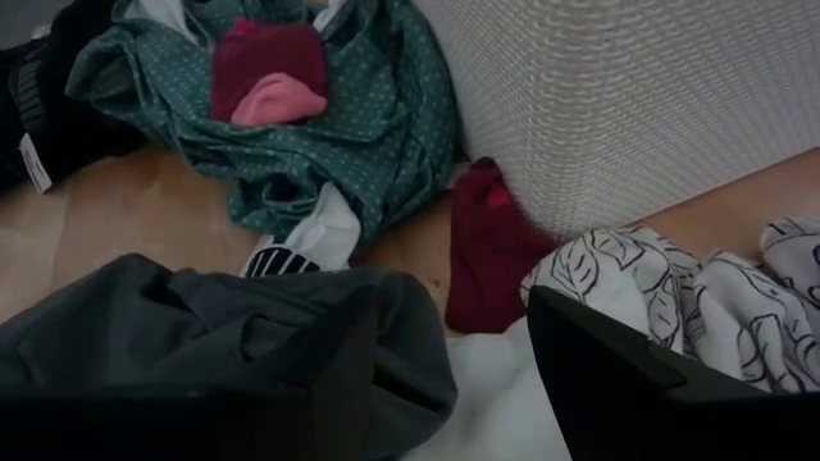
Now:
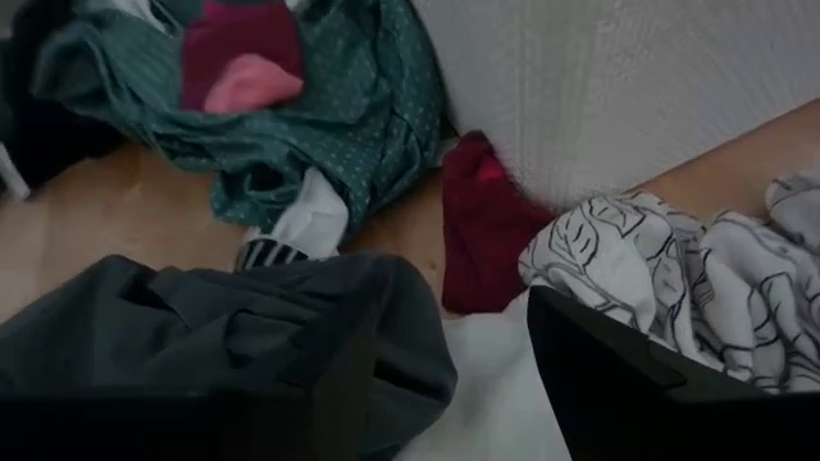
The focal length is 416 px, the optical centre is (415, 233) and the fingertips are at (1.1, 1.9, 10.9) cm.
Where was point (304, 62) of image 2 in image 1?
[328, 82]
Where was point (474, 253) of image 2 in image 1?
[479, 275]
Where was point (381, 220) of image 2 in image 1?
[392, 238]
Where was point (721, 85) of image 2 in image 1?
[722, 132]
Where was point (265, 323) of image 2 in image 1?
[279, 329]
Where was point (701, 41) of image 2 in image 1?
[704, 92]
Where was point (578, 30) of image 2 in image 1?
[590, 76]
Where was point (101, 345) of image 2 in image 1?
[117, 342]
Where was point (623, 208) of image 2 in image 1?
[623, 241]
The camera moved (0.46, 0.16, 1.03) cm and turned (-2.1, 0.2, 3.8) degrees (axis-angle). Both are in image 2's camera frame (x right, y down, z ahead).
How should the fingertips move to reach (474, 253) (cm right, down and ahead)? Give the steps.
Match in image 1: (479, 275)
Lens distortion: small
Without the rotation = (479, 275) rotated by (2.1, -0.2, -3.8) degrees = (479, 255)
Shift in x = 479 - 474 = 5 px, too small to triangulate
Estimated depth ≈ 24.0 cm
Right of the camera = (x - centre x) * depth / focal length = (474 - 415) * 24.0 / 416 = 3.4 cm
Down from the camera = (y - centre y) * depth / focal length = (253 - 233) * 24.0 / 416 = 1.2 cm
From the fingertips = (right, down, depth) - fingertips = (3.4, 1.2, 24.0) - (1.1, 1.9, 10.9) = (2.3, -0.7, 13.1) cm
Would closing now pinch that exact spot? no
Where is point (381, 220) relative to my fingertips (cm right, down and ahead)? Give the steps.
Match in image 1: (392, 238)
Lens distortion: small
Without the rotation = (392, 238) rotated by (2.1, -0.2, -3.8) degrees = (390, 224)
Shift in x = 390 - 381 = 9 px, too small to triangulate
Estimated depth ≈ 29.0 cm
Right of the camera = (x - centre x) * depth / focal length = (381 - 415) * 29.0 / 416 = -2.4 cm
Down from the camera = (y - centre y) * depth / focal length = (220 - 233) * 29.0 / 416 = -0.9 cm
From the fingertips = (right, down, depth) - fingertips = (-2.4, -0.9, 29.0) - (1.1, 1.9, 10.9) = (-3.5, -2.8, 18.1) cm
Would closing now pinch that exact spot? no
